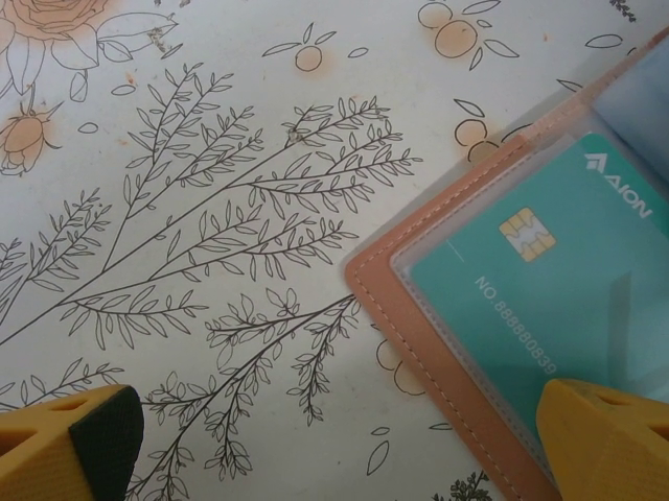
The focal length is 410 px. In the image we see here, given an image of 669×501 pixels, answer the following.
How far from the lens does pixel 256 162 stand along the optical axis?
118mm

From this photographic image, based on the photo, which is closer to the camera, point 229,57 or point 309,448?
point 309,448

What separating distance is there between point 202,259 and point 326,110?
0.06 metres

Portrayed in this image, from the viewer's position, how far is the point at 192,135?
12.1 centimetres

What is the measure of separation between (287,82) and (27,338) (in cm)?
10.4

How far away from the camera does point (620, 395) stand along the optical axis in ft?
0.26

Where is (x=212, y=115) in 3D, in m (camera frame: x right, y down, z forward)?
(-0.035, -0.040, 0.121)

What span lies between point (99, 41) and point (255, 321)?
0.335 feet

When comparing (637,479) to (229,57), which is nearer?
(637,479)

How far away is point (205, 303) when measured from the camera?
4.41 inches

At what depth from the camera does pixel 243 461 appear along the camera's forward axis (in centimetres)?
10.4

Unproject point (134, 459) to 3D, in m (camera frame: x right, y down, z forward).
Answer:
(-0.045, 0.048, 0.093)

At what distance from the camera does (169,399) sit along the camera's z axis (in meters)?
0.11

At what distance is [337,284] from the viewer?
4.33 inches

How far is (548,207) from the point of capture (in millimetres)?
101

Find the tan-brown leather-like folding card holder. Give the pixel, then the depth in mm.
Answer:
(418,355), 104 mm

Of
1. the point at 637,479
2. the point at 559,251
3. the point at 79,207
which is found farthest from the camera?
the point at 79,207

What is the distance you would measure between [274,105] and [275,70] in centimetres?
1.2
